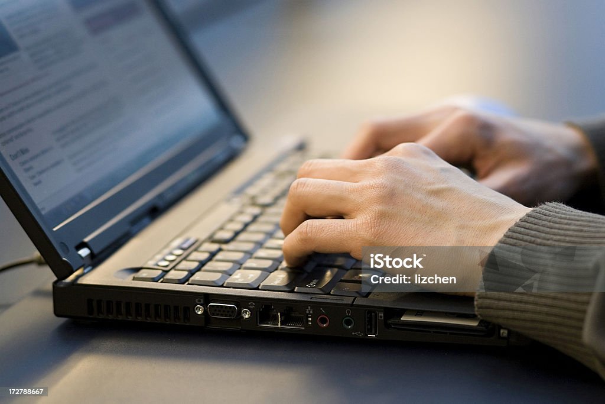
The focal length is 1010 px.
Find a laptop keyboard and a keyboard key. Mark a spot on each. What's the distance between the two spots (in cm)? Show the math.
Laptop keyboard: at (254, 249), depth: about 60.6 cm
Keyboard key: at (319, 280), depth: about 55.9 cm
Offset in the image plane: about 4.1 cm
Depth offset = 60.6 - 55.9 = 4.7 cm
Distance = sqrt(offset in the image plane^2 + depth offset^2) = sqrt(4.1^2 + 4.7^2) = 6.2 cm
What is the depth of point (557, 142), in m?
0.72
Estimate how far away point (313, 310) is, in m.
0.54
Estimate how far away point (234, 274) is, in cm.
56.6
